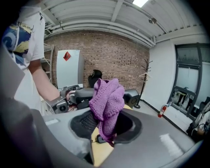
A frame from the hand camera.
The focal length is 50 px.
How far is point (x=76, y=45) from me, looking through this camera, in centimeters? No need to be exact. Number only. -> 123
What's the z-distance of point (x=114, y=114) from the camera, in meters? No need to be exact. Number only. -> 0.07
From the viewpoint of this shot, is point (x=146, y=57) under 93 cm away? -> nope
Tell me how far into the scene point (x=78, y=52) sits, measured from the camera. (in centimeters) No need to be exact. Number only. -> 82
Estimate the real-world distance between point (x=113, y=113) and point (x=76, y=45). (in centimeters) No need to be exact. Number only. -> 199
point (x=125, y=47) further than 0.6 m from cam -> yep
